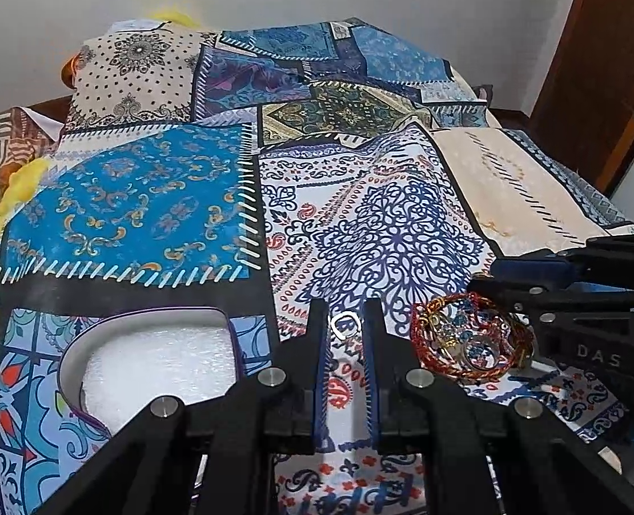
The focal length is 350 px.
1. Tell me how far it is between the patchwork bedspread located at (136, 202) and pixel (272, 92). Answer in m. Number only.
0.403
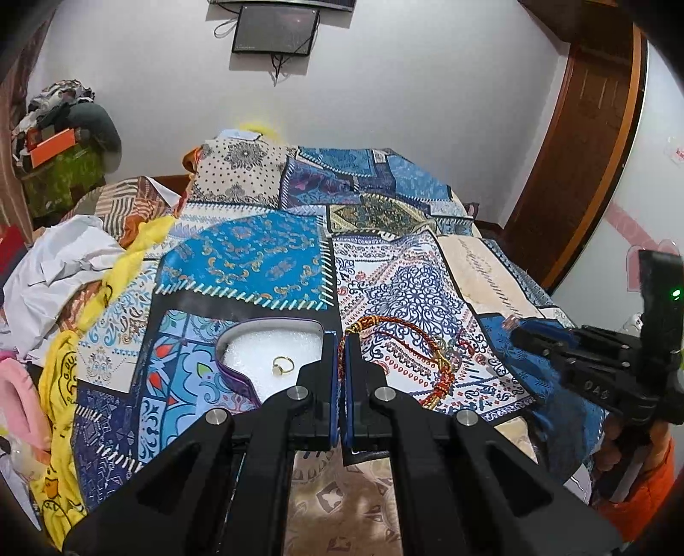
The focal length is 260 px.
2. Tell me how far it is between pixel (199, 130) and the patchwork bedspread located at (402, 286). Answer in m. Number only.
1.471
